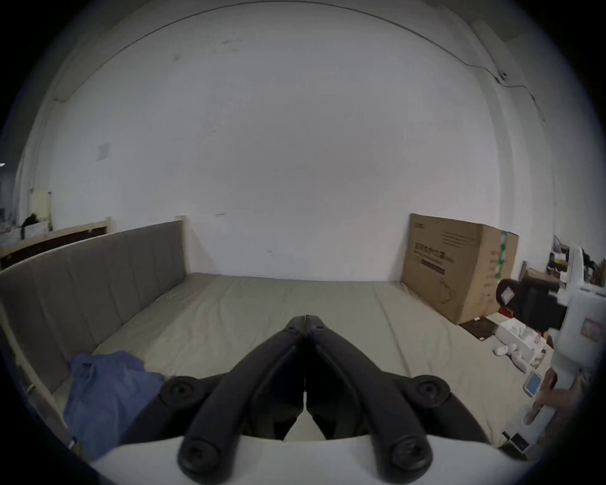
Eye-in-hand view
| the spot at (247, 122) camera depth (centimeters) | 92.3 |
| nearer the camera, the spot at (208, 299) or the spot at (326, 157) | spot at (208, 299) |
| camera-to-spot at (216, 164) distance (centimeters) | 96.6 |
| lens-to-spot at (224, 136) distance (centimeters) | 93.0 |
